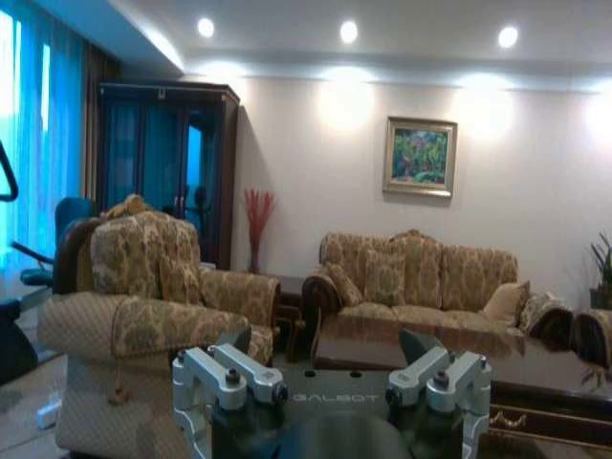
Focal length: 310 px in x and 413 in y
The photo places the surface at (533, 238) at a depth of 3.43 m.
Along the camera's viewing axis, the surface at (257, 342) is 1.91 m out.
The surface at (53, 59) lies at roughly 3.18 m from the camera.
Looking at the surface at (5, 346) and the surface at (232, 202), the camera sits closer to the surface at (5, 346).
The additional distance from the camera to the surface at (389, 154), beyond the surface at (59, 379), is 1.34 m.
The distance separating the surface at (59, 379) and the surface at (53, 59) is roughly 2.46 m.
